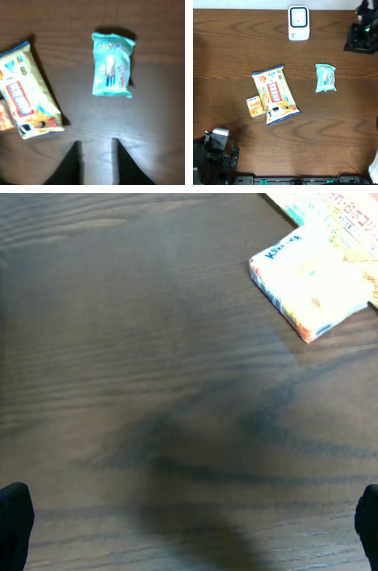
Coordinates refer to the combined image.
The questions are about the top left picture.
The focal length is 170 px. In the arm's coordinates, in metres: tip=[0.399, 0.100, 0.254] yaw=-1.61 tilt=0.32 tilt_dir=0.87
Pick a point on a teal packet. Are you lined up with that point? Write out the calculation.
Teal packet: at (112, 65)
Going straight down, the gripper lands at: (124, 83)
Offset right in the image ≈ -0.022 m
Offset up in the image ≈ 0.032 m
Image right, in the arm's axes = (cos(yaw), sin(yaw)) = (cos(-1.61), sin(-1.61)) = (-0.039, -0.999)
Image up, in the arm's axes = (-sin(yaw), cos(yaw)) = (0.999, -0.039)
Move = offset right × image right + offset up × image up = -0.022 × (-0.039, -0.999) + 0.032 × (0.999, -0.039) = (0.033, 0.021) m
New position = tip + move = (0.399, 0.100) + (0.033, 0.021) = (0.432, 0.121) m
Distance to move = √(0.033² + 0.021²) = 0.039 m
Lined up (within 0.02 m)? 0.039 ≥ 0.02, so no
